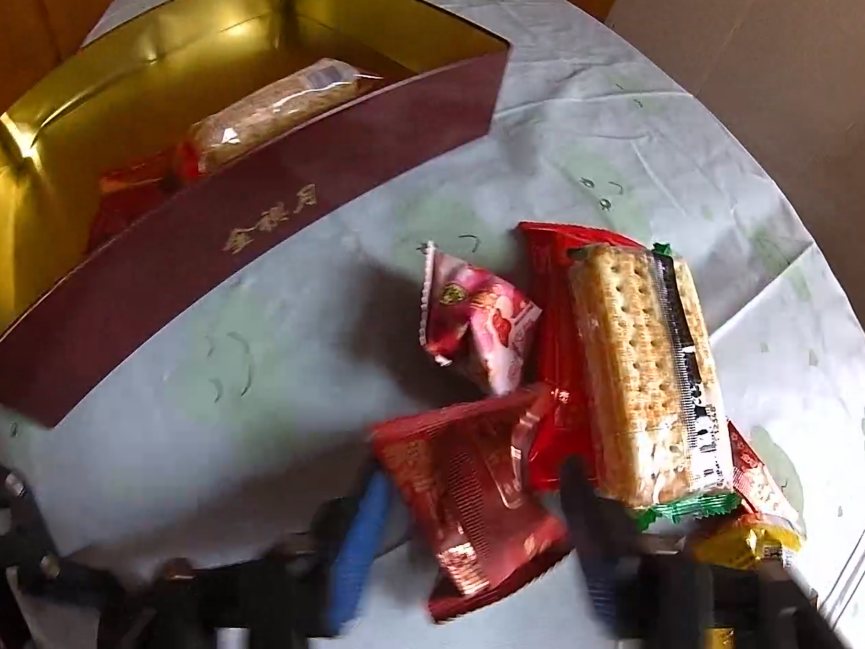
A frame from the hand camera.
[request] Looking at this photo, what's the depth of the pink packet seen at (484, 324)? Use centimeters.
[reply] 13
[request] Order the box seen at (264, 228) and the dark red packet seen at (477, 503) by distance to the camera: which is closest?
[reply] dark red packet
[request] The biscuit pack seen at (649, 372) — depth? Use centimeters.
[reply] 13
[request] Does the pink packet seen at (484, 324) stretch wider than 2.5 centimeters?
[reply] yes
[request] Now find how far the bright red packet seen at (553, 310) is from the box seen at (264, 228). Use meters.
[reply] 0.11
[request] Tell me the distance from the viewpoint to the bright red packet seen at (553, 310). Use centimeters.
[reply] 15
